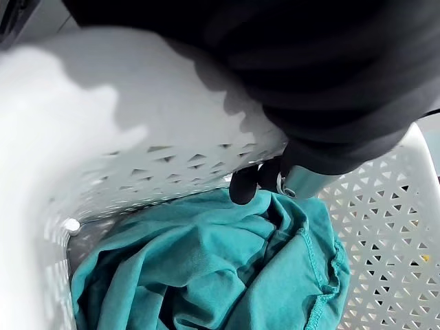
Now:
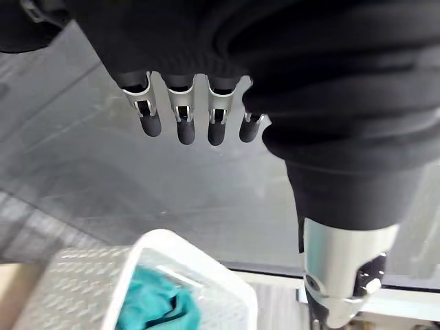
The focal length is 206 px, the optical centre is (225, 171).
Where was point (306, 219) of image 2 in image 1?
on the gripper
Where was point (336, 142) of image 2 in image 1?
on the gripper
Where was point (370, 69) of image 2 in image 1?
on the gripper
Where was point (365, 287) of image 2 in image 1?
moved
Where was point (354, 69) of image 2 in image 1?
on the gripper
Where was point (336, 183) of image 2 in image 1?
on the gripper
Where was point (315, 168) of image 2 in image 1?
on the gripper
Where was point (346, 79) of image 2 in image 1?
on the gripper
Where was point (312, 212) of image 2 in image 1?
on the gripper
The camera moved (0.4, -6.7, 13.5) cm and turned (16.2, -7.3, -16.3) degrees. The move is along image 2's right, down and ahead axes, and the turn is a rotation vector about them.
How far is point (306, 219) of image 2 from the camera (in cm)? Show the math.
In image 1: it moves with the camera, so can't triangulate
Depth ≈ 8.0 cm
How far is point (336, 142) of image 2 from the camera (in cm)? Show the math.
In image 1: it moves with the camera, so can't triangulate
Depth ≈ 5.2 cm
